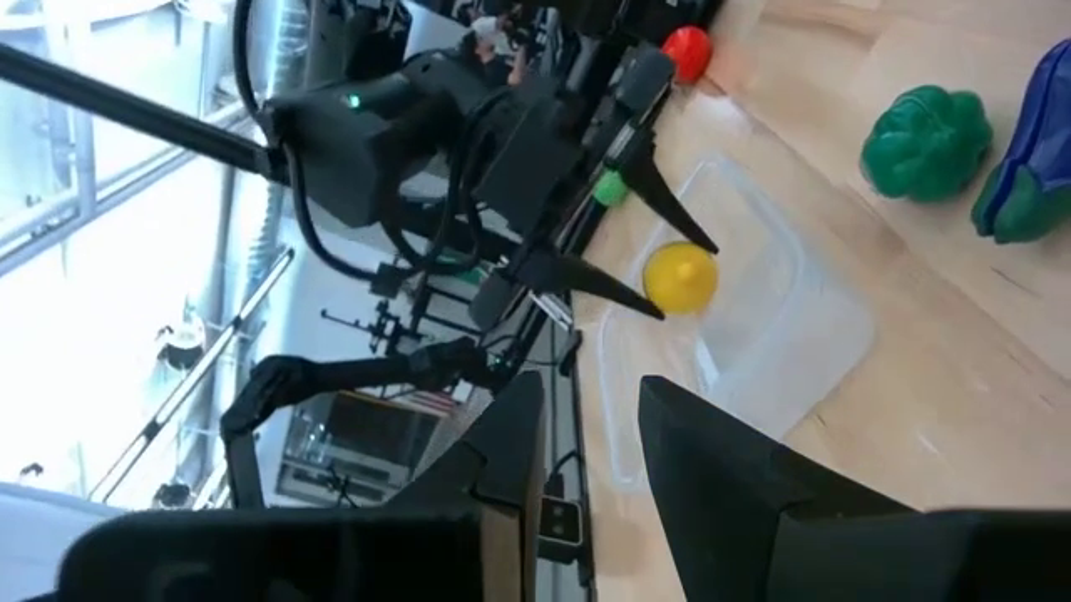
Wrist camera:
To grasp the yellow toy lemon, the gripper must open about 0.041 m.
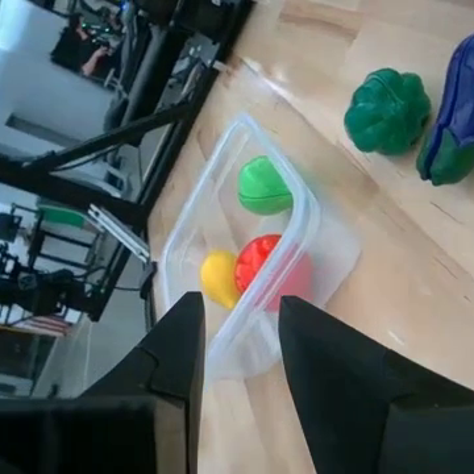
To grasp the dark green toy vegetable located at (389, 111), the gripper must open about 0.044 m.
